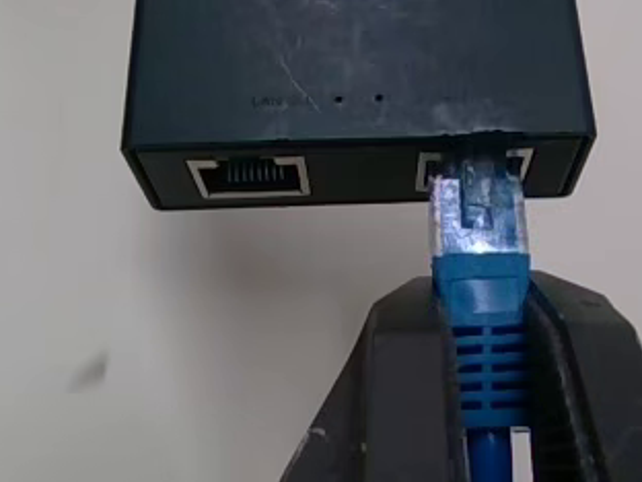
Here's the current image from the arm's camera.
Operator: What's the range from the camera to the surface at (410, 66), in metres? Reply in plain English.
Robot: The camera sees the surface at (410, 66) at a depth of 0.098 metres.
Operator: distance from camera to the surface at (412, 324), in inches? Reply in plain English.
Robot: Measured from the camera, the surface at (412, 324) is 3.3 inches away.
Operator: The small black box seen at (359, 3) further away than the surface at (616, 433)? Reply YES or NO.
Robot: YES
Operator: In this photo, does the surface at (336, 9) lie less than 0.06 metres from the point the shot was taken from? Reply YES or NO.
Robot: NO
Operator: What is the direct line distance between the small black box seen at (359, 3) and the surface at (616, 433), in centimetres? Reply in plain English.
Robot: The small black box seen at (359, 3) and the surface at (616, 433) sit about 6.2 centimetres from each other.
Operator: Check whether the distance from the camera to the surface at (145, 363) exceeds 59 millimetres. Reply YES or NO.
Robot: YES
